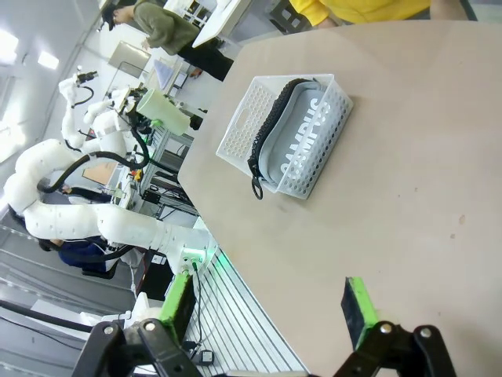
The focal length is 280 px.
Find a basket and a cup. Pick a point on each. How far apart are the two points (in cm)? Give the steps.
Basket: pixel (259, 109), depth ≈ 67.4 cm
Cup: pixel (161, 109), depth ≈ 81.2 cm
Difference across the image ≈ 29.7 cm
Depth difference = 81.2 − 67.4 = 13.8 cm
Total distance = √(difference across the image² + depth difference²) = √(29.7² + 13.8²) = 32.7 cm
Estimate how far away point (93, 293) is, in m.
3.034
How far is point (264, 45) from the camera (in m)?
0.851
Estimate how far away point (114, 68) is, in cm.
412.9
